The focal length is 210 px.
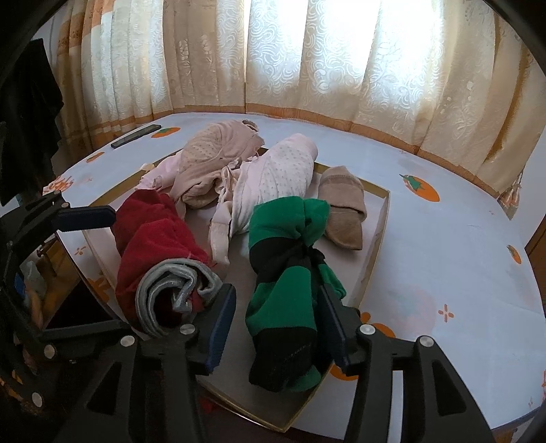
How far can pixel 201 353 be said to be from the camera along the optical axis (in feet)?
0.205

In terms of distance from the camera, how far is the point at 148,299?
3.54 inches

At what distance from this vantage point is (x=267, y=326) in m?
0.088

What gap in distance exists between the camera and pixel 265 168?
0.173 metres

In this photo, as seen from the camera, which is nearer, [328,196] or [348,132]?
[328,196]

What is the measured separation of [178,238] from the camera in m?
0.126

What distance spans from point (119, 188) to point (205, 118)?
0.374 metres

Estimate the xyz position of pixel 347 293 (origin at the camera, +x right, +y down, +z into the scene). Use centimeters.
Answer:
(5.2, 4.2, 14.3)

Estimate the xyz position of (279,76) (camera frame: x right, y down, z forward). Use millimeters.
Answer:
(8, -359, 378)

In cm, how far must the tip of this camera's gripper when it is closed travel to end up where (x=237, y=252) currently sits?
4.9

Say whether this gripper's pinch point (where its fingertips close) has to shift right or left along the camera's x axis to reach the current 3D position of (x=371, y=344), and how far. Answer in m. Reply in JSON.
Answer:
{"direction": "right", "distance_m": 0.034}

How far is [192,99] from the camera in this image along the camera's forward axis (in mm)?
512

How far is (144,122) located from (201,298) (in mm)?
787

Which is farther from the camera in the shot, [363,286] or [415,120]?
[415,120]

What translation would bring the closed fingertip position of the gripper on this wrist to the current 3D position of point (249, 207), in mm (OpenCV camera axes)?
(-21, -58, 29)

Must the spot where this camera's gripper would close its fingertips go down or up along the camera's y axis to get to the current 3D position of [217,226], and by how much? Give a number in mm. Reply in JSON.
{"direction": "up", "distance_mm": 42}

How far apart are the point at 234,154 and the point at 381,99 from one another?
371 mm

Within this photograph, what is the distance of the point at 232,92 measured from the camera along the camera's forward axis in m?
0.458

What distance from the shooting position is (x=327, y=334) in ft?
0.278

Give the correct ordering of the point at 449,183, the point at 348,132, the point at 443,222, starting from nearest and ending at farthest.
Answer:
the point at 443,222, the point at 449,183, the point at 348,132

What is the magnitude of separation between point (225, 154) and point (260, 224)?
0.301ft

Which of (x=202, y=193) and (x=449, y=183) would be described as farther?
(x=449, y=183)

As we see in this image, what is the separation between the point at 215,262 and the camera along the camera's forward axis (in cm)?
13.9

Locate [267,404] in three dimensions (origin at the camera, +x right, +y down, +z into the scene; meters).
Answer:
(-0.005, 0.094, 0.088)

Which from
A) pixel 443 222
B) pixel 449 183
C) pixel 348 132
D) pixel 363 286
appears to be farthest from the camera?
pixel 348 132

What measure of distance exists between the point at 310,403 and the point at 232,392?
0.045 m

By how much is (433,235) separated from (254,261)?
0.206m
